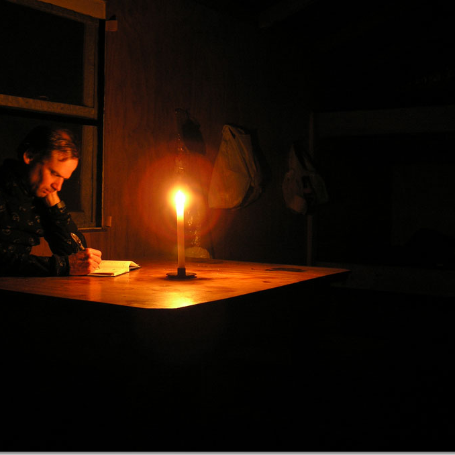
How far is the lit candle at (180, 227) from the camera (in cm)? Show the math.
Edge pixels: (180, 190), (180, 275)
Real size ≈ 31.7 cm
Size in pixels = 275 − 190 = 85 px
Focal length ≈ 600 px
Distance = focal length × real size ÷ size in pixels = 600 × 31.7 ÷ 85 = 223.8 cm
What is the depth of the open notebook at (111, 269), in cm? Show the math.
Edge pixels: (88, 274), (140, 266)
Real size ≈ 21.6 cm
Size in pixels = √((140 − 88)² + (274 − 266)²) = 53 px
Distance = focal length × real size ÷ size in pixels = 600 × 21.6 ÷ 53 = 244.5 cm
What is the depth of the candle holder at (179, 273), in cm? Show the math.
Edge pixels: (165, 274), (196, 274)
Real size ≈ 11.8 cm
Size in pixels = 196 − 165 = 31 px
Distance = focal length × real size ÷ size in pixels = 600 × 11.8 ÷ 31 = 228.4 cm
